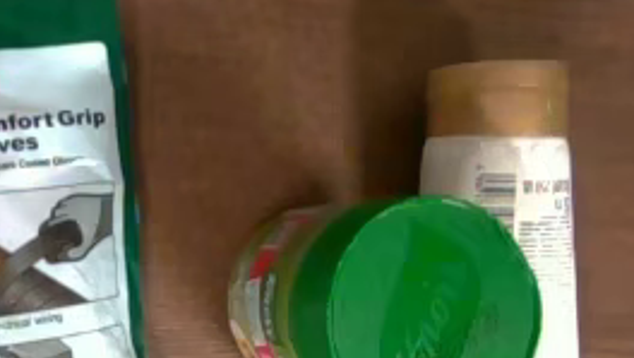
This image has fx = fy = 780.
Weighing the point at column 416, row 267 against the point at column 603, row 217 for camera distance, the nearer is the point at column 416, row 267.
Looking through the camera, the point at column 553, row 347 is about 28.8 cm away.
Comparing the point at column 543, row 142 and the point at column 435, row 351, the more distant object is the point at column 543, row 142.
The z-distance from the camera to the point at column 515, row 63 is 28.8 cm.
The distance of the point at column 515, row 63 from the point at column 471, row 171 is about 4.0 cm.
The distance between the lens and the point at column 471, row 171 is 28.7 cm.
